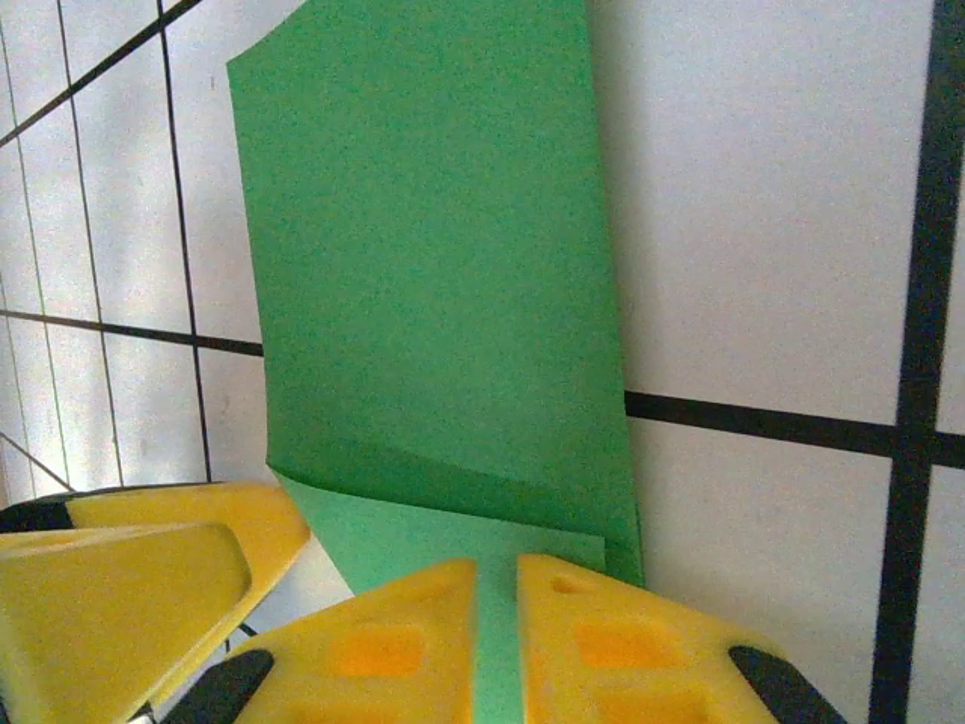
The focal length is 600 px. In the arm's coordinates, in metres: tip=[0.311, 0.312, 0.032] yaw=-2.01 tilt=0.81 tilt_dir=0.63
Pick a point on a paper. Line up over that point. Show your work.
Paper: at (422, 257)
Where the gripper would land: (546, 560)
Gap right in the picture ~ -0.029 m
Gap up in the picture ~ 0.054 m
Picture right, in the arm's axes = (cos(yaw), sin(yaw)) = (cos(-2.01), sin(-2.01)) = (-0.425, -0.905)
Picture up, in the arm's axes = (-sin(yaw), cos(yaw)) = (0.905, -0.425)
Move = gap right * picture right + gap up * picture up = -0.029 * (-0.425, -0.905) + 0.054 * (0.905, -0.425) = (0.061, 0.003) m
New position = tip + move = (0.311, 0.312) + (0.061, 0.003) = (0.372, 0.315) m
Length of the move = sqrt(0.061**2 + 0.003**2) = 0.061 m
Already lined up (within 0.02 m)? 0.061 >= 0.02, so no
